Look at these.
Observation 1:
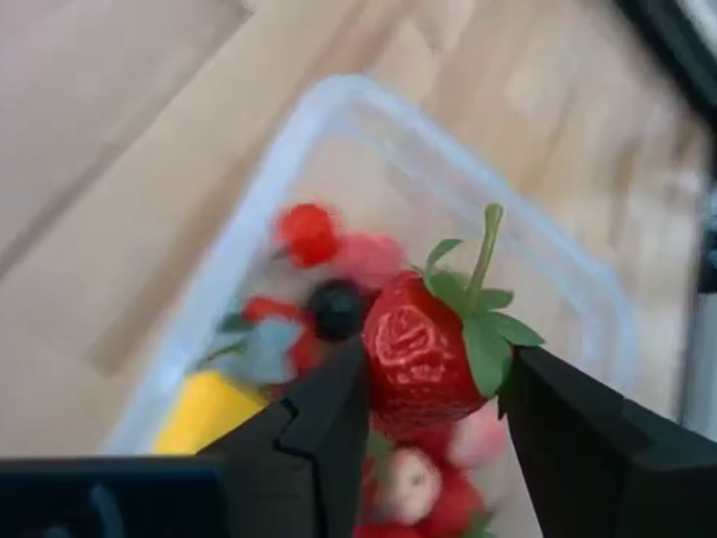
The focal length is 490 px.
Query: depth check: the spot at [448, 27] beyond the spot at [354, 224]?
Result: Yes
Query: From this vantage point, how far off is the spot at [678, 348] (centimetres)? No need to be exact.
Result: 35 cm
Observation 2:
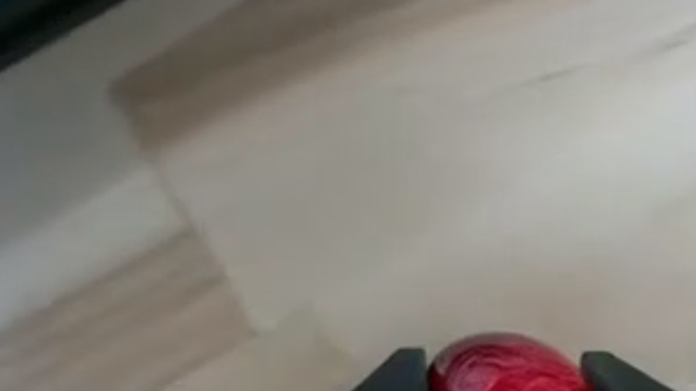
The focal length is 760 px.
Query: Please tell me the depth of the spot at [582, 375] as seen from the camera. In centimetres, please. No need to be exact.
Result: 10 cm
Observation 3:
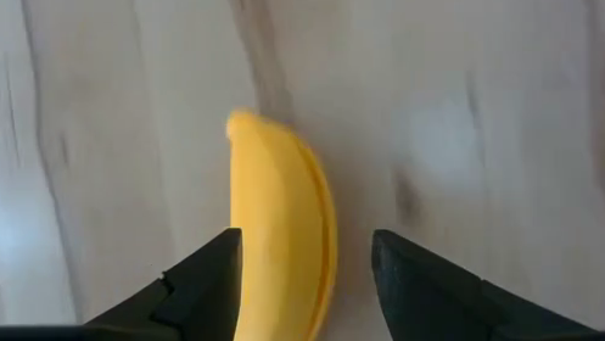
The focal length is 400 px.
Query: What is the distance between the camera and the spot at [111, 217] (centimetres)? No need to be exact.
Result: 16 cm
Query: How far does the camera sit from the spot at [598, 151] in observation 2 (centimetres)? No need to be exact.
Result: 12 cm
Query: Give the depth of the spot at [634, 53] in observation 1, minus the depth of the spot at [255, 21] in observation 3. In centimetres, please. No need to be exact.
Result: 24 cm
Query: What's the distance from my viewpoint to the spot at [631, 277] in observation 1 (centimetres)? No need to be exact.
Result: 33 cm
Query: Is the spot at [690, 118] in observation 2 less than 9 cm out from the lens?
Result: No
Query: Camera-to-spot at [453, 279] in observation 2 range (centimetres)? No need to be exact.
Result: 12 cm
